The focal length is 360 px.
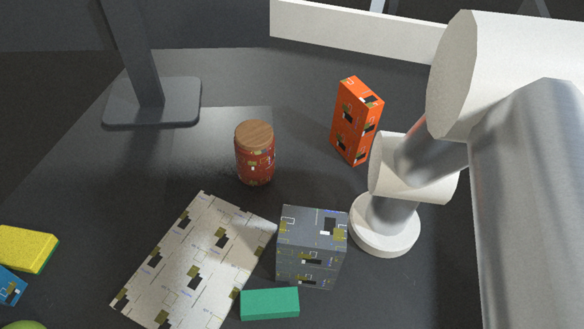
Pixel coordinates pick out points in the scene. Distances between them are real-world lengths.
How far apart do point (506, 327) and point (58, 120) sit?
214.7 cm

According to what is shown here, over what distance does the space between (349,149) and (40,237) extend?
0.595 meters

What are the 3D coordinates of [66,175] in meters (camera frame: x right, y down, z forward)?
(-0.461, 0.023, 0.732)

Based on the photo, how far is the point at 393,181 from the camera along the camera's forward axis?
19.88 inches

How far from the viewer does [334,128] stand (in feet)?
2.572

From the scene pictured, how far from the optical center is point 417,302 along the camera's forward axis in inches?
23.74

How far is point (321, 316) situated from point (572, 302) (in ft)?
1.522

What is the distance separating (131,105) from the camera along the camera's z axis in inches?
33.63

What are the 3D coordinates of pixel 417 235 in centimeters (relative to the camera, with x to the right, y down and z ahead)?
(22.6, 12.8, 64.5)

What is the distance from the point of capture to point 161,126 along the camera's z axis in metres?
0.831

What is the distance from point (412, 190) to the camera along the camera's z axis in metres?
0.510

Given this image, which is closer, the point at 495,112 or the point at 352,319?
the point at 495,112

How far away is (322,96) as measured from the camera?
0.921 m

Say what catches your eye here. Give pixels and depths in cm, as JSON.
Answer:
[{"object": "jar", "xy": [255, 152], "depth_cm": 65.2}, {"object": "block", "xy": [269, 303], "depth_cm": 55.9}, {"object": "sponge", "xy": [25, 249], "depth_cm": 60.1}, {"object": "monitor", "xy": [135, 43], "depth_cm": 72.2}]

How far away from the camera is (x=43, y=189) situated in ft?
2.325

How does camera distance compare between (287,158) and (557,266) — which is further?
(287,158)

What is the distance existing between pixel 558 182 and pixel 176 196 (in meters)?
0.641

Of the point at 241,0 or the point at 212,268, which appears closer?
the point at 212,268
